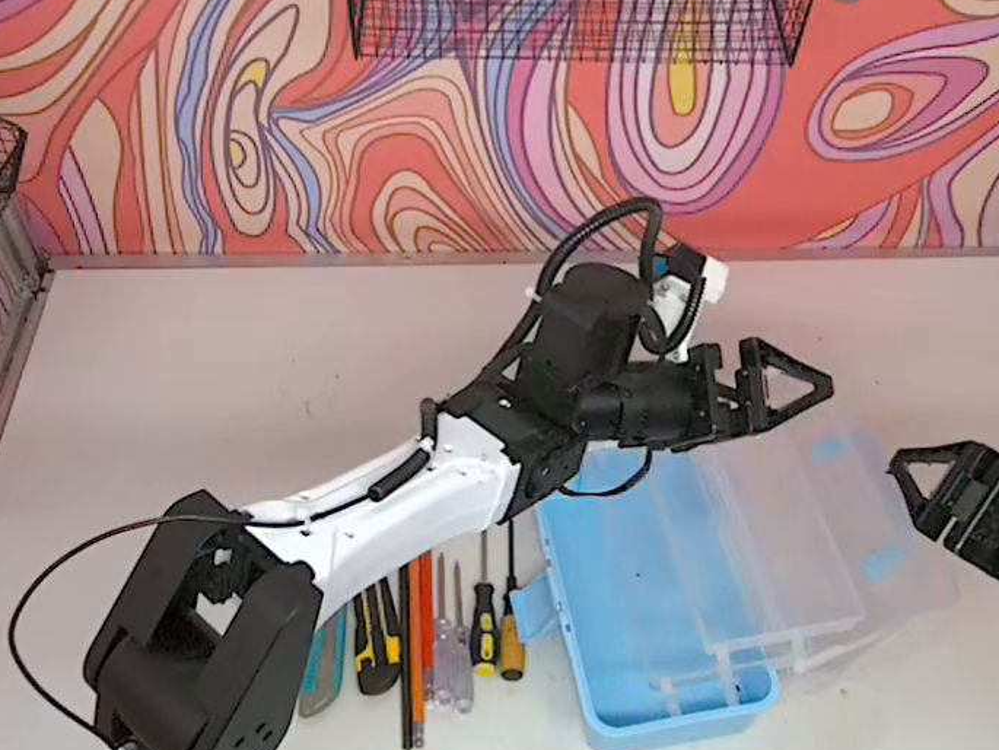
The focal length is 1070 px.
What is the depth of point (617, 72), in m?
1.105
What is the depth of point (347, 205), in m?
1.224
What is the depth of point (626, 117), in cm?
115.4
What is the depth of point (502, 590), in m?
0.957
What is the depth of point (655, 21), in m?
1.058
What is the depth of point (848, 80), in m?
1.114
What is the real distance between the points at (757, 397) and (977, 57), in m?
0.597
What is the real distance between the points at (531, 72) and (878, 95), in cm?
36.9
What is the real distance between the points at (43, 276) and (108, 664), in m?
0.828
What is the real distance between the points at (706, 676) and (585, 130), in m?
0.605
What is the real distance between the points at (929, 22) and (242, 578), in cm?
87.2
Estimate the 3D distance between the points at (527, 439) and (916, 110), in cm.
72.1
